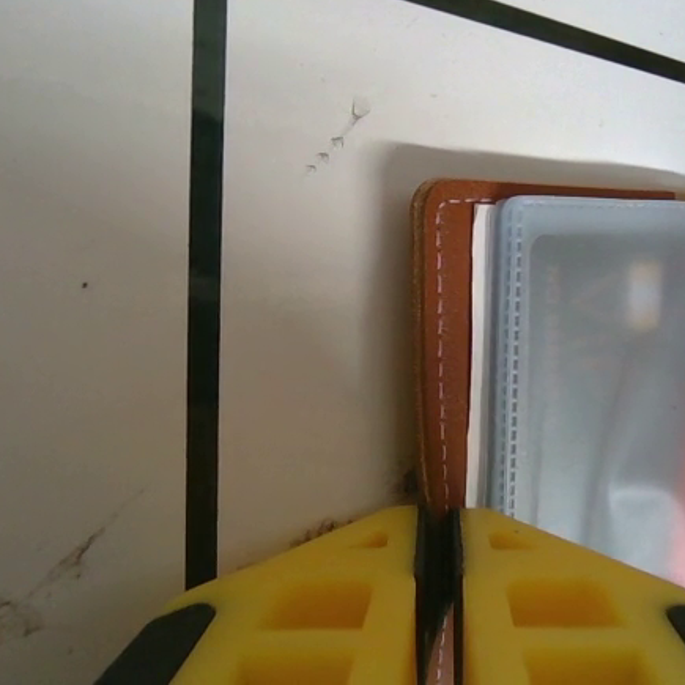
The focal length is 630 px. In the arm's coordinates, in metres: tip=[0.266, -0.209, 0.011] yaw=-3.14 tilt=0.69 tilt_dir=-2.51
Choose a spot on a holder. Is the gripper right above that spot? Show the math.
Holder: pixel (438, 370)
Where the gripper would land: (441, 537)
Gap right in the image ≈ -0.003 m
Gap up in the image ≈ 0.026 m
Image right, in the arm's axes = (cos(yaw), sin(yaw)) = (cos(-3.14), sin(-3.14)) = (-1.000, -0.002)
Image up, in the arm's axes = (-sin(yaw), cos(yaw)) = (0.002, -1.000)
Move = gap right × image right + gap up × image up = -0.003 × (-1.000, -0.002) + 0.026 × (0.002, -1.000) = (0.003, -0.026) m
New position = tip + move = (0.266, -0.209) + (0.003, -0.026) = (0.269, -0.235) m
Length of the move = √(0.003² + (-0.026)²) = 0.026 m
Lined up (within 0.02 m)? 0.026 ≥ 0.02, so no
